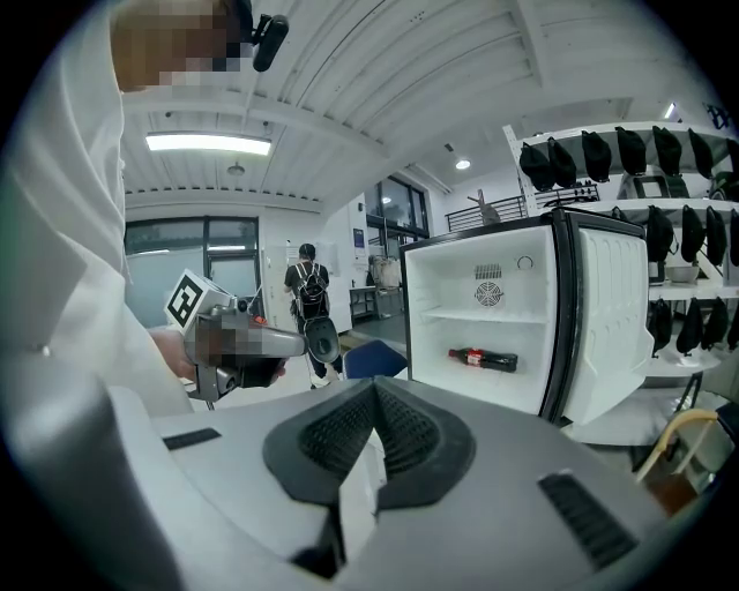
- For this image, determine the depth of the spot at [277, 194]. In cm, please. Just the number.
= 260.1
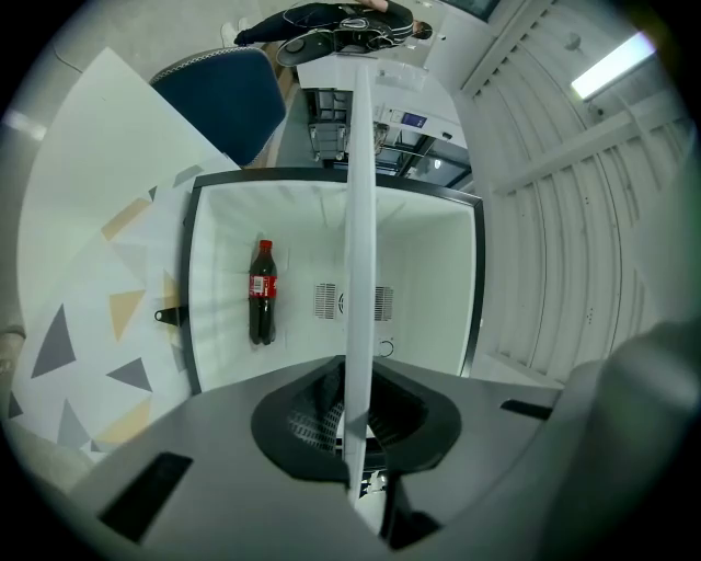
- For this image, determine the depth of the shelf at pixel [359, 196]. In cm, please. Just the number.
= 8.2
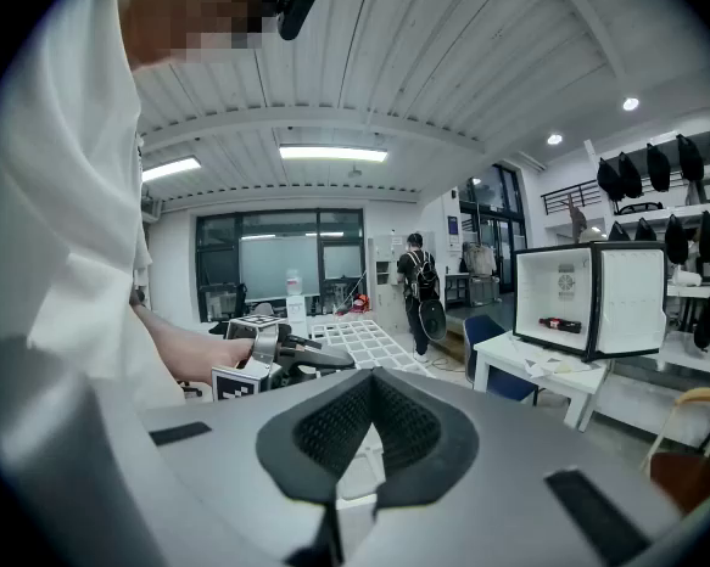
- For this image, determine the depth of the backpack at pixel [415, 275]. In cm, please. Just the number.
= 192.8
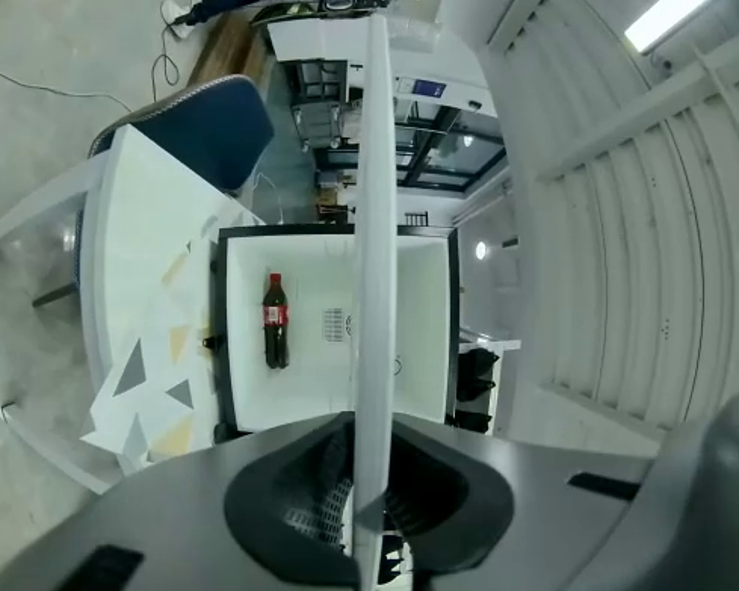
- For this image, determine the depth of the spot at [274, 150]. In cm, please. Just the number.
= 213.1
